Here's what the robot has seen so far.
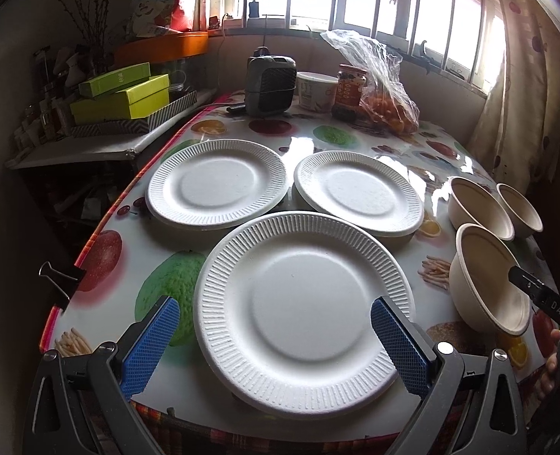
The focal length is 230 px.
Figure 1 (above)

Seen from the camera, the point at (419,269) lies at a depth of 21.1 centimetres.
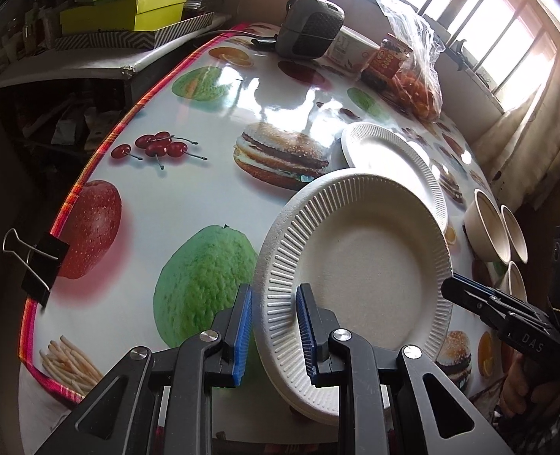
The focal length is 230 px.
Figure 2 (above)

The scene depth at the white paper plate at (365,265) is 15.2 centimetres.
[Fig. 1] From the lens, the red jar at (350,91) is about 44.3 centimetres away.
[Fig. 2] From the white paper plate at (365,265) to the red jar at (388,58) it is 44.9 centimetres.
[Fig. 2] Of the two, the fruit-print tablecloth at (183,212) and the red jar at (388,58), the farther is the red jar.
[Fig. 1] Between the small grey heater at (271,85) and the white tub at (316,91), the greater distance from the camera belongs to the white tub.
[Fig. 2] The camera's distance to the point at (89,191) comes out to 13.7 centimetres.
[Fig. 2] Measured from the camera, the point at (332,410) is 10.0 centimetres away.
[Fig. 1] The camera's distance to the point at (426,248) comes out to 23.2 centimetres.
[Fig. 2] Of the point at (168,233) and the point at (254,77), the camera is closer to the point at (168,233).
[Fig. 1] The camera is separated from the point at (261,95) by 41.2 centimetres.
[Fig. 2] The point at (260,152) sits 20.7 centimetres from the camera.
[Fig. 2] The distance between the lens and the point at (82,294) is 10.7 centimetres.
